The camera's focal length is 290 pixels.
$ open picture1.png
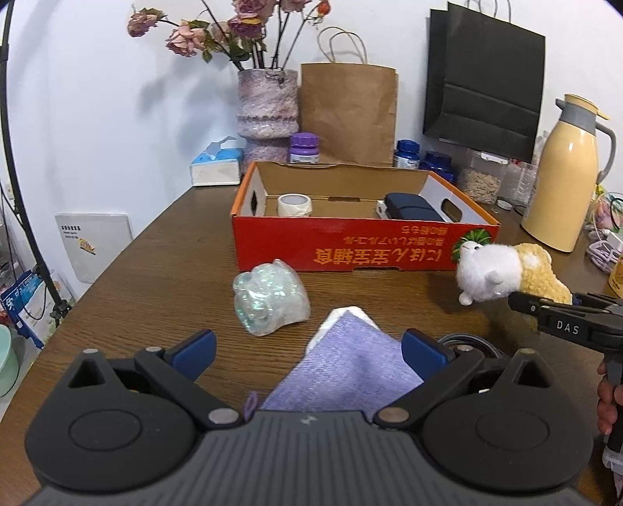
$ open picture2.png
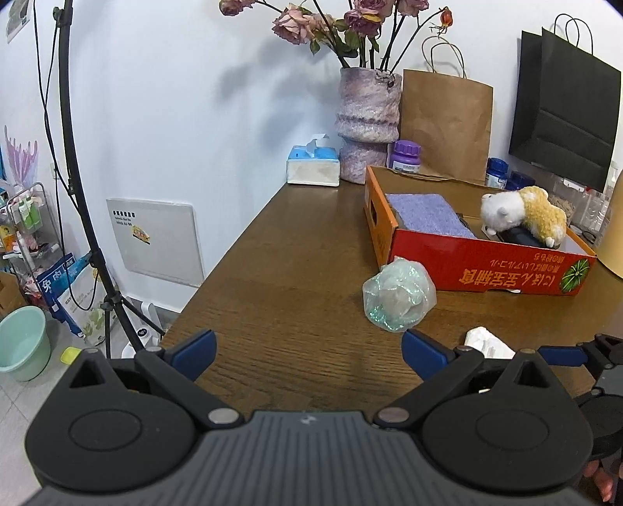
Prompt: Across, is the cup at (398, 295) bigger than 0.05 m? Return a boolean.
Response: True

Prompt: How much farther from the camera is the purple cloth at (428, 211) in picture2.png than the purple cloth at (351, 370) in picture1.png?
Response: 0.174 m.

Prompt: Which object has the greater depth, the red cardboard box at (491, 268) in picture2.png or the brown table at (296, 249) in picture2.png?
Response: The brown table.

